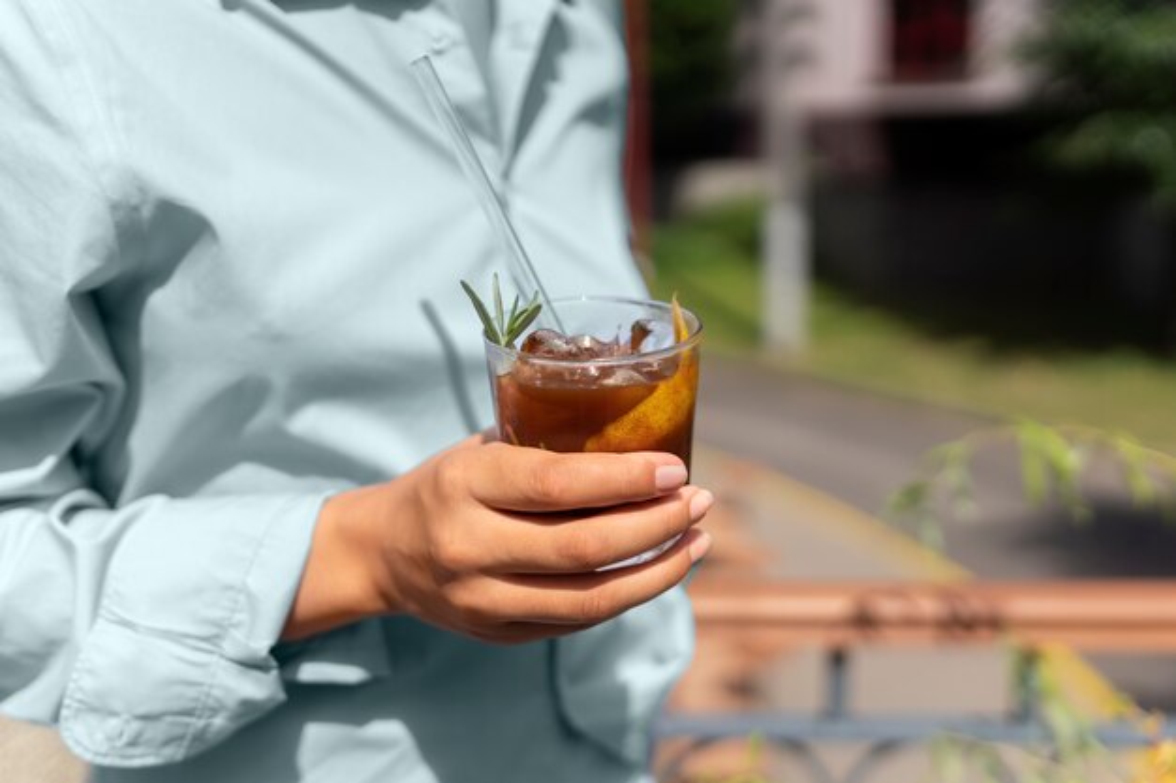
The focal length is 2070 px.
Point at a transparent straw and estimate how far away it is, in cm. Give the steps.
Pixel: (481, 184)
Opposite edges: (417, 59), (560, 331)
Size in pixels = √((560 − 417)² + (331 − 59)²) = 307 px
Physical size ≈ 12.6 cm
Distance = focal length × physical size ÷ size in pixels = 2070 × 12.6 ÷ 307 = 85.0 cm
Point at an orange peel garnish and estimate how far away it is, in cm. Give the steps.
Pixel: (656, 404)
Opposite edges: (620, 451), (694, 350)
Size in pixels = √((694 − 620)² + (451 − 350)²) = 125 px
Physical size ≈ 4.8 cm
Distance = focal length × physical size ÷ size in pixels = 2070 × 4.8 ÷ 125 = 79.5 cm
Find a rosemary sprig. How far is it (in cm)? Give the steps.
Pixel: (500, 318)
Opposite edges: (463, 288), (528, 325)
Size in pixels = √((528 − 463)² + (325 − 288)²) = 75 px
Physical size ≈ 2.9 cm
Distance = focal length × physical size ÷ size in pixels = 2070 × 2.9 ÷ 75 = 80.0 cm
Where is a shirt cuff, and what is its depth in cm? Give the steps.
Pixel: (188, 628)
Opposite edges: (102, 763), (271, 496)
Size in pixels = √((271 − 102)² + (763 − 496)²) = 316 px
Physical size ≈ 12.3 cm
Distance = focal length × physical size ÷ size in pixels = 2070 × 12.3 ÷ 316 = 80.6 cm
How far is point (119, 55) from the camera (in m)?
0.781
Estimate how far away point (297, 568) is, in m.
0.806
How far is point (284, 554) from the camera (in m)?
0.806
